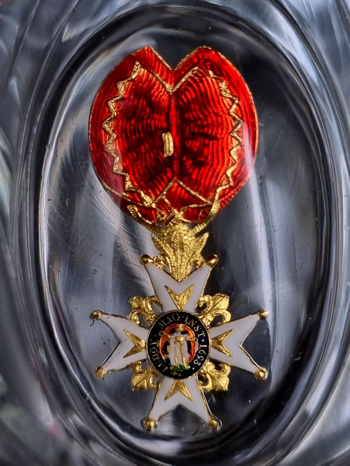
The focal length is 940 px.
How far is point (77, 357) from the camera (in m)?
0.11
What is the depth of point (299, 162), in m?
0.10
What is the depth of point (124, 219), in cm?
10.6
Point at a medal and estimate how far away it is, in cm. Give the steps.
Pixel: (175, 200)
Opposite edges: (156, 53), (181, 405)
Apparent span = √((181 - 156)² + (405 - 53)²) = 353 px
Actual span ≈ 3.9 cm
Distance = focal length · actual span / apparent span = 940 · 3.9 / 353 = 10.4 cm
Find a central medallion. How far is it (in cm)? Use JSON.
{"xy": [177, 344], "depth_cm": 10.3}
